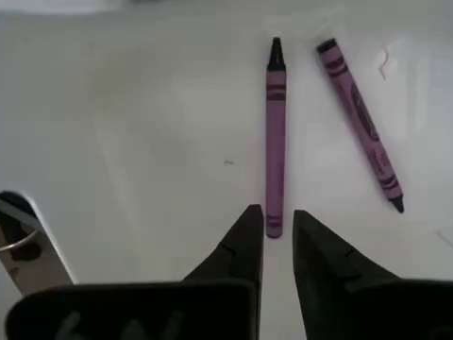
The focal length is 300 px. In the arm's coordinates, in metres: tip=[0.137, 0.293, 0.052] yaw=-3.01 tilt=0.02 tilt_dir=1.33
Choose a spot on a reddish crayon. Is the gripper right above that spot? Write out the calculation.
Reddish crayon: pixel (331, 56)
Going straight down, the gripper lands at: (273, 190)
Gap right in the picture ≈ 0.021 m
Gap up in the picture ≈ 0.056 m
Picture right, in the arm's axes = (cos(yaw), sin(yaw)) = (cos(-3.01), sin(-3.01)) = (-0.991, -0.131)
Picture up, in the arm's axes = (-sin(yaw), cos(yaw)) = (0.131, -0.991)
Move = gap right × picture right + gap up × picture up = 0.021 × (-0.991, -0.131) + 0.056 × (0.131, -0.991) = (-0.013, -0.058) m
Goal = tip + move = (0.137, 0.293) + (-0.013, -0.058) = (0.124, 0.235) m
Length of the move = √((-0.013)² + (-0.058)²) = 0.059 m
Lined up (within 0.02 m)? 0.059 ≥ 0.02, so no
